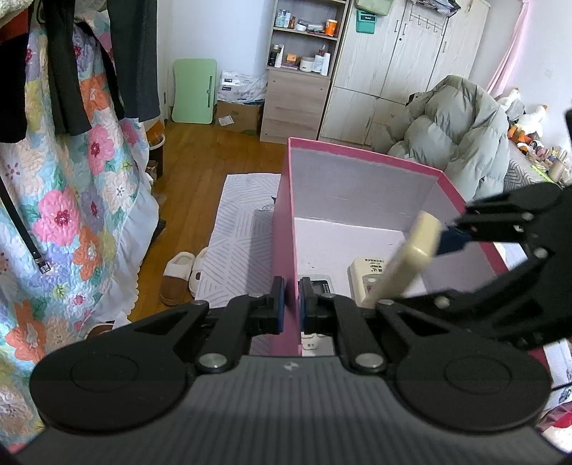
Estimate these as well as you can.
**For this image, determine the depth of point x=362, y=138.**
Depth: 2.087 meters.

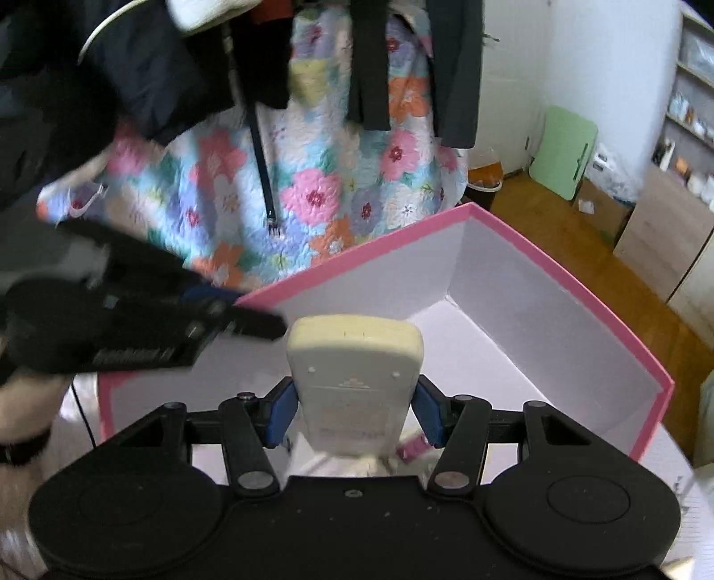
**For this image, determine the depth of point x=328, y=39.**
Depth: 0.562 meters.

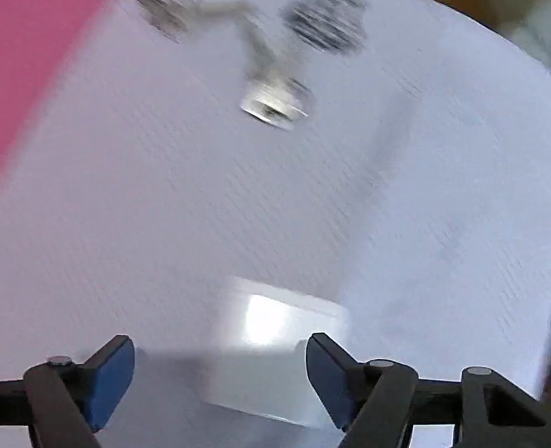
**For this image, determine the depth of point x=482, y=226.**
Depth: 0.242 meters.

